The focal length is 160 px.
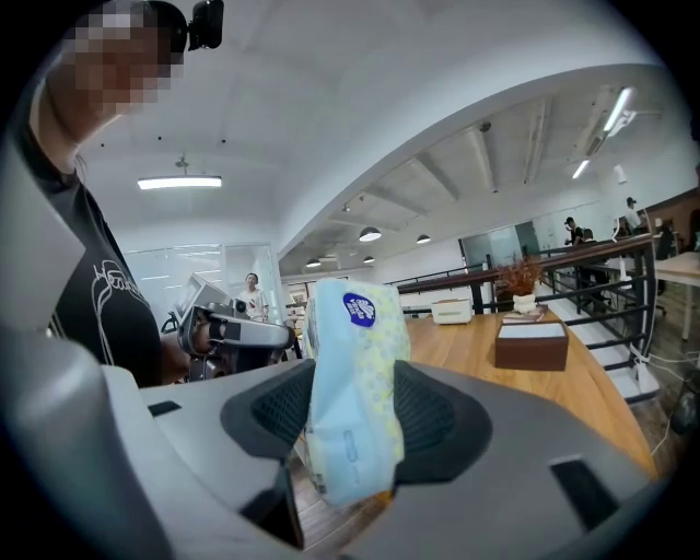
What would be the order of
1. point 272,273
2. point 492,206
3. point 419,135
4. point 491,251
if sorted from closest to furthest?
point 419,135 → point 272,273 → point 492,206 → point 491,251

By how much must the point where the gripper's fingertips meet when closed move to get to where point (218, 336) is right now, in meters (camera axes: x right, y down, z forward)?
(-0.171, 0.024, 0.074)

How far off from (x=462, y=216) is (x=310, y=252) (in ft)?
19.343

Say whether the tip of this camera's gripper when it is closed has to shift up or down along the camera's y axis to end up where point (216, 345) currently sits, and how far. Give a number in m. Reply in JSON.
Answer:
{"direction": "down", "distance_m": 0.039}

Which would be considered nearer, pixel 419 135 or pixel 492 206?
pixel 419 135

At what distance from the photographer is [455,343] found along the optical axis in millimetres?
601

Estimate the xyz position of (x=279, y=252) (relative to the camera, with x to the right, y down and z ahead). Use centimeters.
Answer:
(-154.5, -59.3, 339.6)

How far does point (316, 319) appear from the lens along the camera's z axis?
0.106 meters

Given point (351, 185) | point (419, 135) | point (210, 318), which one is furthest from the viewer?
point (351, 185)

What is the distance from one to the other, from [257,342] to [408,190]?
5459 millimetres

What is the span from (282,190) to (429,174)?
3687 millimetres

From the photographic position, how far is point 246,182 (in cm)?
284.2

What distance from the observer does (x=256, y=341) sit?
0.569 ft

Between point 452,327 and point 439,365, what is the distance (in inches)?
15.07

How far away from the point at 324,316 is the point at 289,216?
11.107 feet

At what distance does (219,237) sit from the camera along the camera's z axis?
280.0 cm

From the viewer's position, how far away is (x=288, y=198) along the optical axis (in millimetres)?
3015

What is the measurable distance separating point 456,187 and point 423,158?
2.150 metres

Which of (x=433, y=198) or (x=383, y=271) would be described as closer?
(x=433, y=198)

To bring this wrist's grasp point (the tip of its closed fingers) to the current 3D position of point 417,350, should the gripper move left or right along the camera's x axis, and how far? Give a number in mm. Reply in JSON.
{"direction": "right", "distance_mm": 292}

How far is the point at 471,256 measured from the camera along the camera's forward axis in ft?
18.328

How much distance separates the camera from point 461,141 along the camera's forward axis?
259.7cm

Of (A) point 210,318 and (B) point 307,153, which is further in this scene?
(B) point 307,153

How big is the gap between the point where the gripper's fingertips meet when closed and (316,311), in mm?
35

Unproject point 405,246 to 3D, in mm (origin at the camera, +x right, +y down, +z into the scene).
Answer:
(2310, -1392, 6746)

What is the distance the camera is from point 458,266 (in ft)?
18.247

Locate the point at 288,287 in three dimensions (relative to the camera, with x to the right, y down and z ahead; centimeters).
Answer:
(-223.1, 27.5, 568.1)
